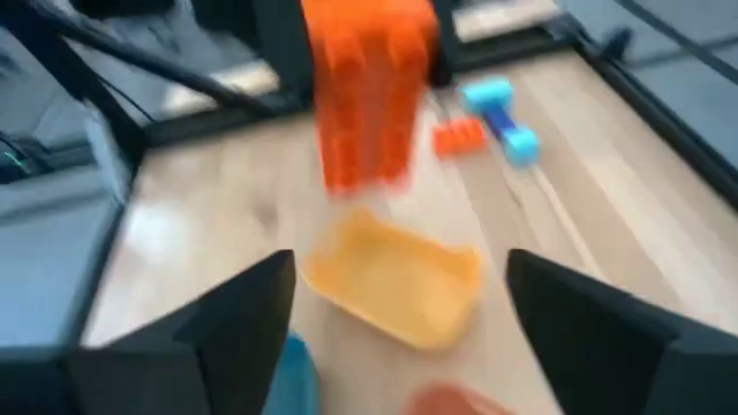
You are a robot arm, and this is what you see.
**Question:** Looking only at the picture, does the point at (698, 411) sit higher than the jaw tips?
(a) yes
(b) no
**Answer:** (b) no

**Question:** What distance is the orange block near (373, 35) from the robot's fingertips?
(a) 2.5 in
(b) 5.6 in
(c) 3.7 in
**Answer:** (a) 2.5 in

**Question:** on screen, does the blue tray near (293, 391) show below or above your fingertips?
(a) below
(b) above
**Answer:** (a) below

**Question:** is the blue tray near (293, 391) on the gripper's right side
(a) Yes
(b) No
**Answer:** (b) No

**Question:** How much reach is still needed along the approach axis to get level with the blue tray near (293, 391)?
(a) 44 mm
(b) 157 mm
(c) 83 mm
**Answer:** (b) 157 mm

